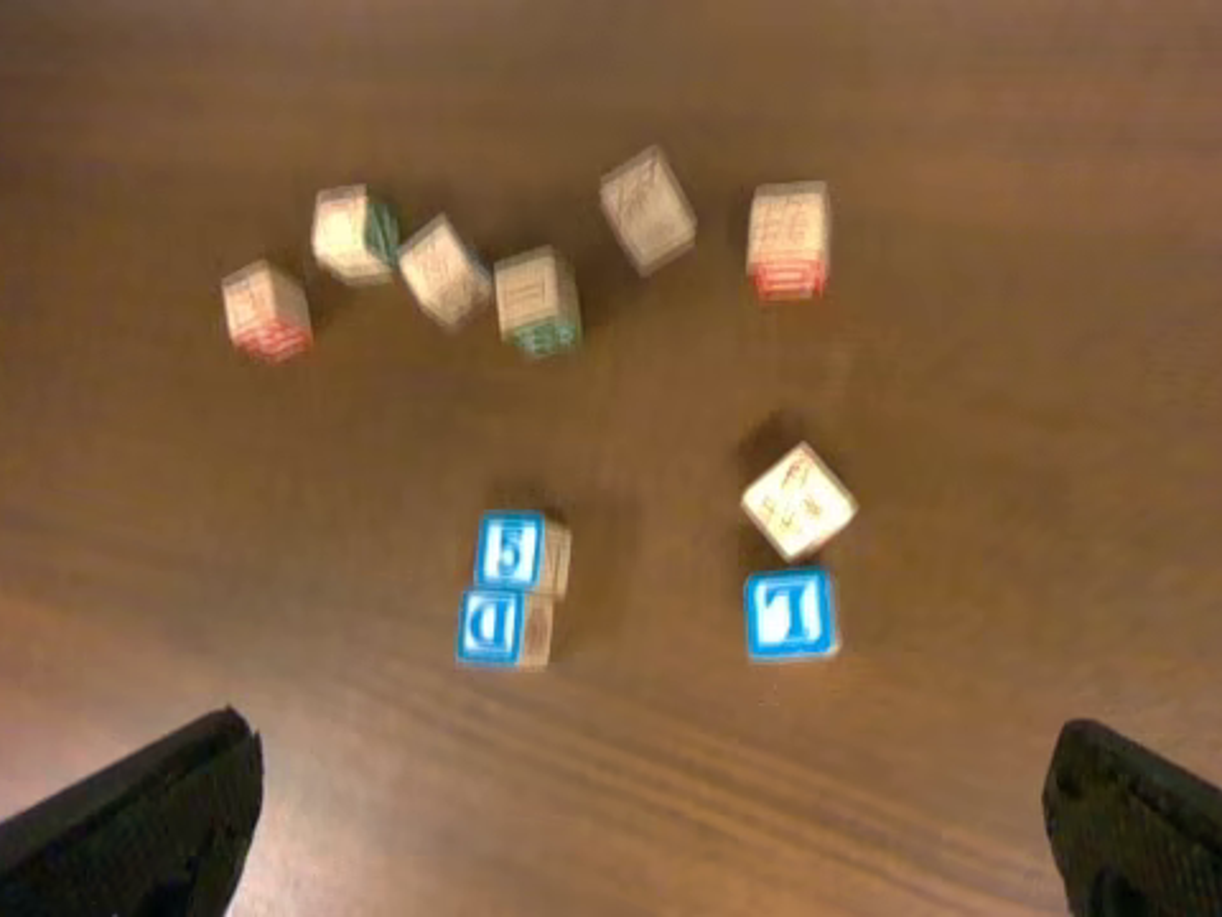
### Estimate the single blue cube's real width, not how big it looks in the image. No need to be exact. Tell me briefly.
3 centimetres

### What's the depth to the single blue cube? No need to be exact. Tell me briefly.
About 31 centimetres from the camera.

